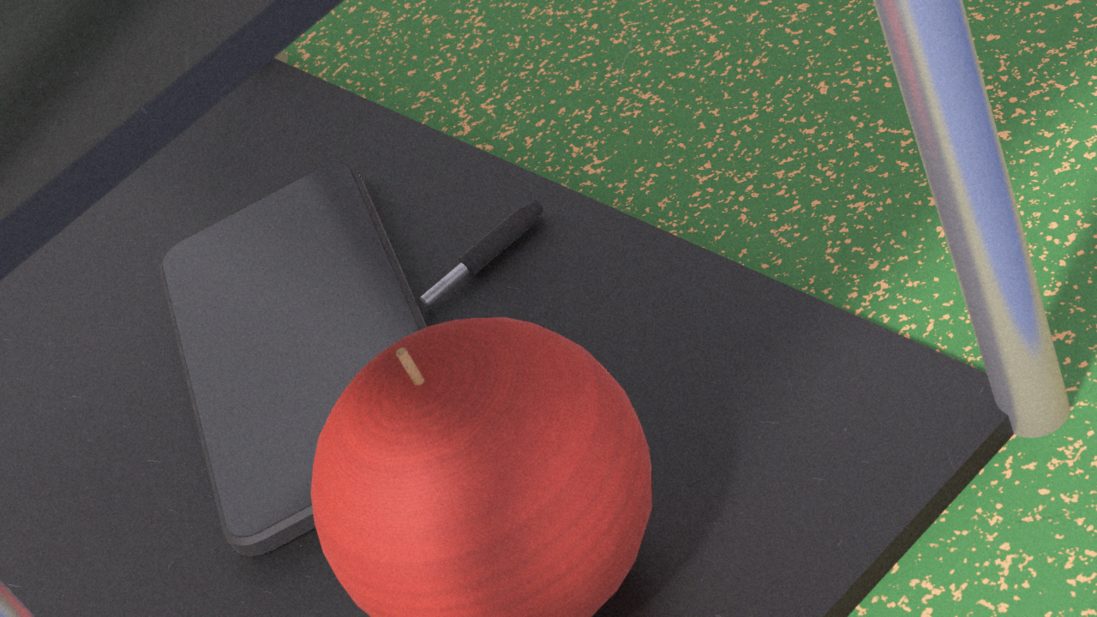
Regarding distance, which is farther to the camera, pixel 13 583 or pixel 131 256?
pixel 131 256

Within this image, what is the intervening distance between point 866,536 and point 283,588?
0.530 feet

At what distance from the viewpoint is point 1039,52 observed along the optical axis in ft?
1.775

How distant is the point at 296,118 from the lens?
2.158 feet

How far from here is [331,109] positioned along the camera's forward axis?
653 mm

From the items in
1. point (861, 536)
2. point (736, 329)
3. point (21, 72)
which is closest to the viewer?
point (21, 72)

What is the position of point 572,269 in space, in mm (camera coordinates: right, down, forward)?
(7, -12, 538)

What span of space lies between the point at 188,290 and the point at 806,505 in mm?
242

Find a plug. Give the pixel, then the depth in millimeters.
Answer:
(486, 249), 551 millimeters

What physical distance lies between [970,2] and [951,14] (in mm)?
223

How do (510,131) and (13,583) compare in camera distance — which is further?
(510,131)

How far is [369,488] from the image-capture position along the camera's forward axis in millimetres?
400

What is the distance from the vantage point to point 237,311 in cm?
57.1

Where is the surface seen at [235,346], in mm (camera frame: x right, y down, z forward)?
(-98, 12, 559)

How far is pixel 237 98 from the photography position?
2.242 feet

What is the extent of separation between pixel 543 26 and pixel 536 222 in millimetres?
120

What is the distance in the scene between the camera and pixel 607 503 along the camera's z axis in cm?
40.4

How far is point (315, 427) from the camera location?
517 mm
